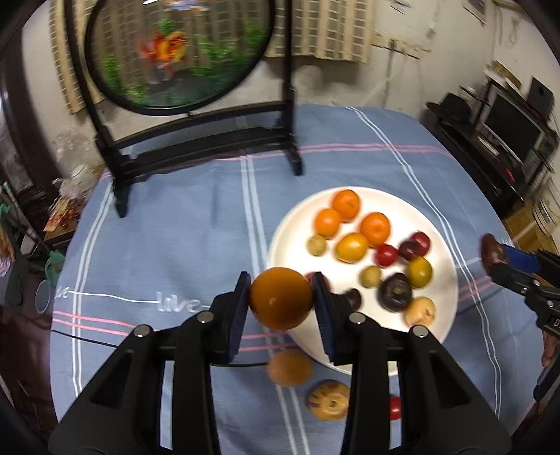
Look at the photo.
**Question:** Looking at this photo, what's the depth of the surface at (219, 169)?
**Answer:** 37.5 centimeters

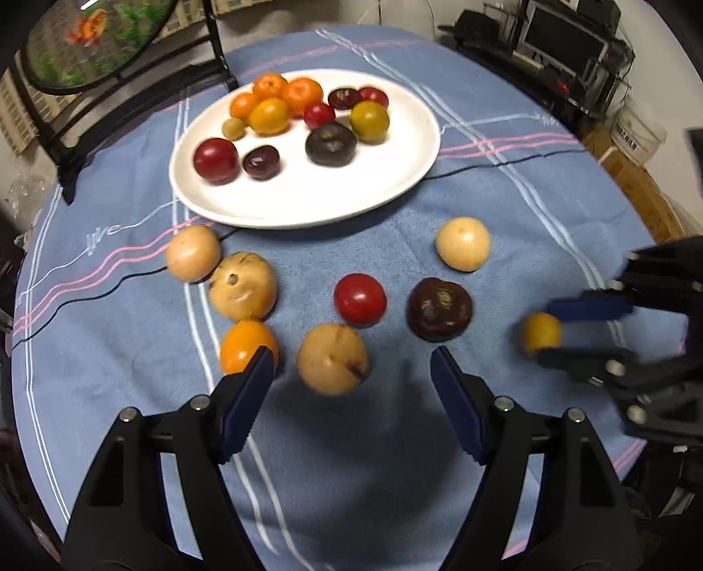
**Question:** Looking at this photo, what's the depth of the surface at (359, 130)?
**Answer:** 21.7 centimeters

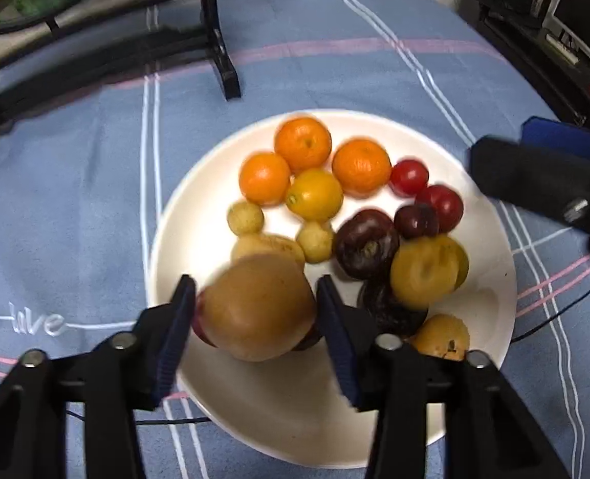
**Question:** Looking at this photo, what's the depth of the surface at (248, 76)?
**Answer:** 30.7 centimeters

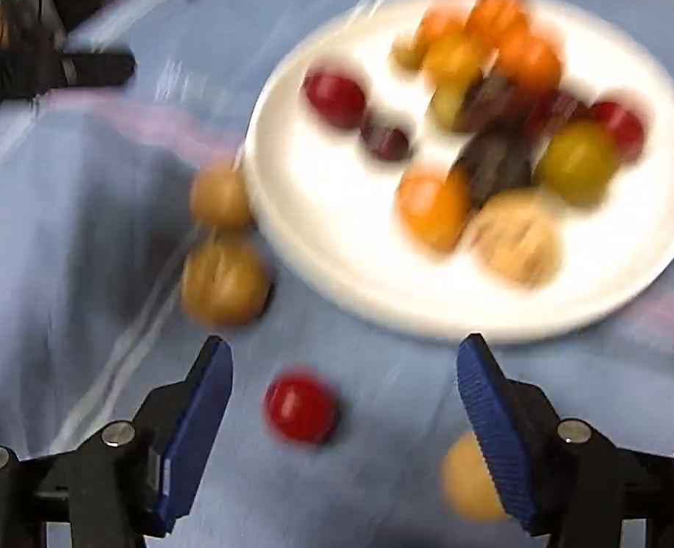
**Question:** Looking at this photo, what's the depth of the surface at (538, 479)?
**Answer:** 6.8 centimeters

